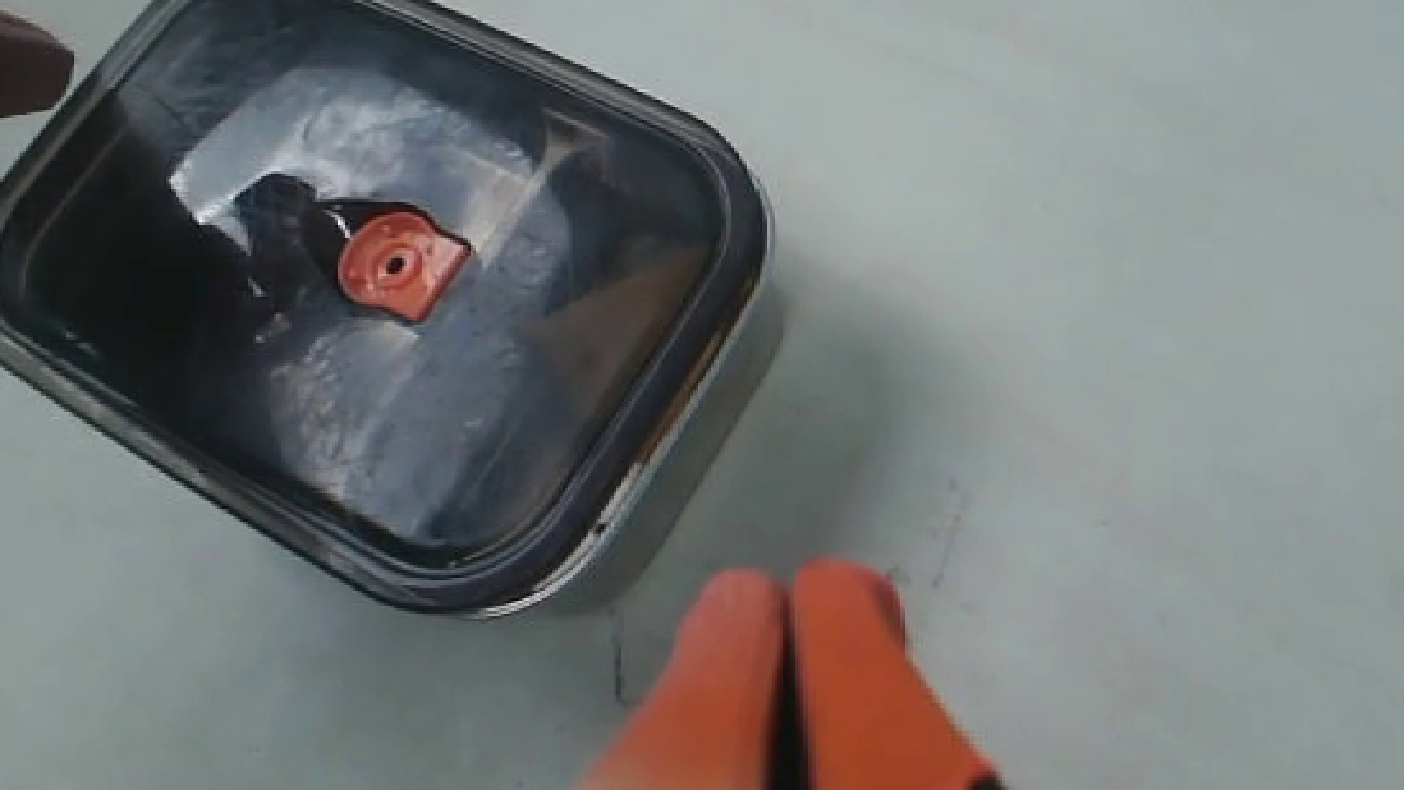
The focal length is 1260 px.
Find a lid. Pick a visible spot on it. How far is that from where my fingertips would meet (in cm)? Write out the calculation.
Where the fingertips would meet: at (793, 660), depth ≈ 12.0 cm
Lid: at (384, 272), depth ≈ 35.2 cm
Forward = object depth − fingertip depth = 35.2 − 12.0 = 23.2 cm
Right of the fingertips ≈ -11.5 cm
Down from the fingertips ≈ -4.7 cm
Total distance = √(forward² + right² + down²) = √(23.2² + (-11.5)² + (-4.7)²) = 26.3 cm
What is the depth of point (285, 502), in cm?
32.9
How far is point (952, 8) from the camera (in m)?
0.437
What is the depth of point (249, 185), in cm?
37.2
